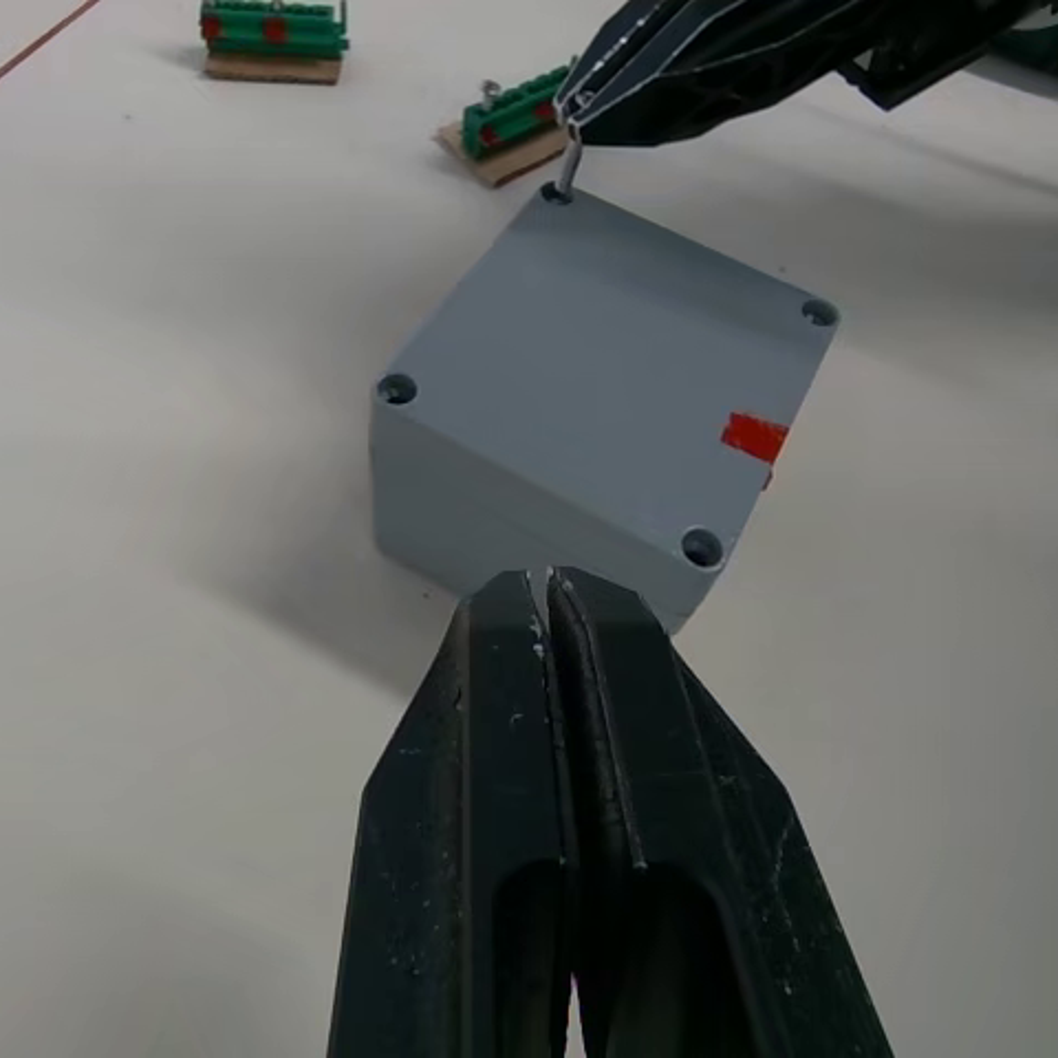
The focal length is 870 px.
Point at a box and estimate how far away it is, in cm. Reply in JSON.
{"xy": [600, 419], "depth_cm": 15.9}
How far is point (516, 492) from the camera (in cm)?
15.6
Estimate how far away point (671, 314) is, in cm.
17.3
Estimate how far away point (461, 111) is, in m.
0.290
